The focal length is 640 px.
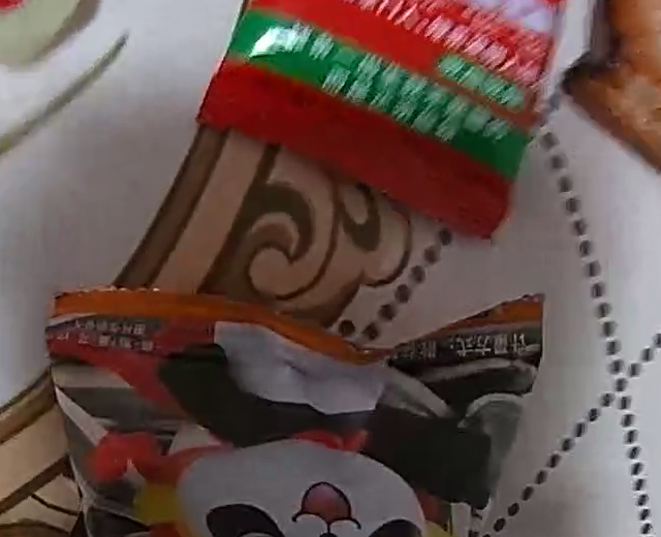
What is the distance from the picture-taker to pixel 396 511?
0.08 meters

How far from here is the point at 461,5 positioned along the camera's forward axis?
0.10 meters

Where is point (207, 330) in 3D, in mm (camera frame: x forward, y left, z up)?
(78, 15, -8)

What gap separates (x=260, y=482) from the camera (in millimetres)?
77

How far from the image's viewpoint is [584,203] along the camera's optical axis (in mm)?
115

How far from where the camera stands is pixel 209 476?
76 millimetres

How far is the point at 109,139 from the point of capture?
0.09 meters

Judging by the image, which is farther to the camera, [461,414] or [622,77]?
[622,77]

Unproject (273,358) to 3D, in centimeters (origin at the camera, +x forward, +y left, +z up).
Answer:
(7.8, 0.7, -1.1)

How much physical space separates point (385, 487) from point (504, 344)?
0.084 feet

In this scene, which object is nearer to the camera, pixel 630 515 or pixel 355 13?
pixel 355 13

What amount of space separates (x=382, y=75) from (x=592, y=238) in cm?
5.2

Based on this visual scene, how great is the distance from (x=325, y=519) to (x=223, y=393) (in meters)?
0.02

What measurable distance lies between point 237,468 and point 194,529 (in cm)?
1.0

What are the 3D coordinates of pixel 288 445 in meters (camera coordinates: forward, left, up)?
(0.077, 0.005, -0.022)

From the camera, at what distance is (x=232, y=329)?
0.257 ft

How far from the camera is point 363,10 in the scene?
0.308 feet

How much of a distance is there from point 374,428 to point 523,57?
6.6 centimetres

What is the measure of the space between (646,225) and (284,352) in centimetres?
8.4

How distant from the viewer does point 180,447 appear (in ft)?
0.25
